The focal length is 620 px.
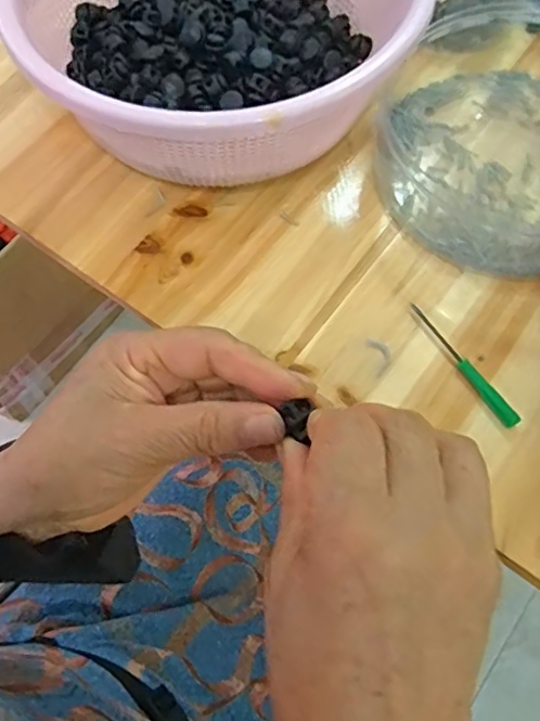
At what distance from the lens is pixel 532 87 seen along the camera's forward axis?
0.497m

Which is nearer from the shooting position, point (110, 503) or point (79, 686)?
point (110, 503)

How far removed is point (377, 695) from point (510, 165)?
0.412 m

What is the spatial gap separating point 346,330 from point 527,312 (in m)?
0.120

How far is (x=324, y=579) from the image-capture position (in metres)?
0.167

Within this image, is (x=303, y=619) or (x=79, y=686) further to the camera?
(x=79, y=686)

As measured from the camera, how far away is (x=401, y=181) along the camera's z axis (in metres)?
0.463

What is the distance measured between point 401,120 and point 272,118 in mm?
167

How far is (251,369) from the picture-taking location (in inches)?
9.70

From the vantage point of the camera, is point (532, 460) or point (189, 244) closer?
point (532, 460)

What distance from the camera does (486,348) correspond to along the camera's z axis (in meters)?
0.405

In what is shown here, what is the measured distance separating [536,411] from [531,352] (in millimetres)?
41

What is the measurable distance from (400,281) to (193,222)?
0.502ft

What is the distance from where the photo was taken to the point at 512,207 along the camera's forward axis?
0.449 metres

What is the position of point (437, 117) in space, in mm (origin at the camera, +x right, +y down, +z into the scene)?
(127, -185, 488)

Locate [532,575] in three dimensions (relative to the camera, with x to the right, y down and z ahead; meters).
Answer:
(0.147, 0.120, 0.344)

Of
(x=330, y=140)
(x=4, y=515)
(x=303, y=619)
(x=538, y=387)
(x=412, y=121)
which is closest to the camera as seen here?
(x=303, y=619)

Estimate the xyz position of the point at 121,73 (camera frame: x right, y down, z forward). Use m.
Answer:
(-0.106, -0.204, 0.450)

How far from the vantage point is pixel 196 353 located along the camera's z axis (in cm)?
25.0

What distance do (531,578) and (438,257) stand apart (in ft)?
0.711

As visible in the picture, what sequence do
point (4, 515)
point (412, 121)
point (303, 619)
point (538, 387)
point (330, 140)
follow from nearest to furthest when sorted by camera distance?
point (303, 619) < point (4, 515) < point (538, 387) < point (330, 140) < point (412, 121)

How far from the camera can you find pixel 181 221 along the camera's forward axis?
45.2cm

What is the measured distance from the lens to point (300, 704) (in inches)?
6.72
